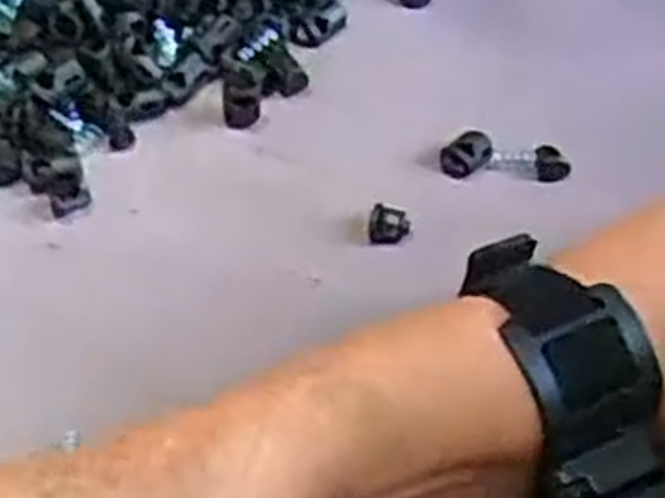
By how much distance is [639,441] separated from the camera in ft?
1.003

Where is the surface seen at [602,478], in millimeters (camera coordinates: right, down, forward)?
(69, 59, 301)

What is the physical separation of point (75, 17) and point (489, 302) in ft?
0.739

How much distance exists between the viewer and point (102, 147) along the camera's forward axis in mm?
442

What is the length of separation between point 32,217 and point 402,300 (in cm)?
13.4

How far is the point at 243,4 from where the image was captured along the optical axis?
1.534 feet

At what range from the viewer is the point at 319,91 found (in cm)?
45.2

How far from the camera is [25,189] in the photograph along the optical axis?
42.7 centimetres

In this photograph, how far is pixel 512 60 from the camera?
1.530 ft

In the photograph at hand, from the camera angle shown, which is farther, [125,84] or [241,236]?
[125,84]

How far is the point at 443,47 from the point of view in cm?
47.1

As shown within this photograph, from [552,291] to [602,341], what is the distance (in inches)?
0.79

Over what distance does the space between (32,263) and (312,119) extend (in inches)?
4.49

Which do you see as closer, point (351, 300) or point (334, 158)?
point (351, 300)

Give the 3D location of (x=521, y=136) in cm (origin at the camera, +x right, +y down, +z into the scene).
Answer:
(7.0, -4.2, 43.3)

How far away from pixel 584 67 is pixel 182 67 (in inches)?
6.26

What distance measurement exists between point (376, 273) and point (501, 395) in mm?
110

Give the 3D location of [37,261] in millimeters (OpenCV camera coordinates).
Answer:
(-99, 4, 405)

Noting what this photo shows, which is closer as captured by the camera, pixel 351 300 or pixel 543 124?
pixel 351 300

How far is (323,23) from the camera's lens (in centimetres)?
46.7

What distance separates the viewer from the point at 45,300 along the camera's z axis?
39.3 centimetres
